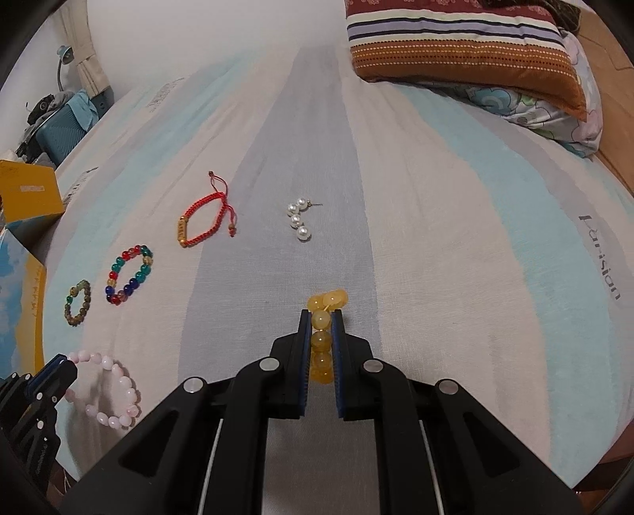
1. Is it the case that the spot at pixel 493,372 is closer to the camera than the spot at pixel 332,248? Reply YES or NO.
YES
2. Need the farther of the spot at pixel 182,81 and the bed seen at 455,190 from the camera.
spot at pixel 182,81
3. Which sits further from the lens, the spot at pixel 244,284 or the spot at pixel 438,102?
spot at pixel 438,102
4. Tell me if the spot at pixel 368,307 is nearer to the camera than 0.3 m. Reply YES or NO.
YES
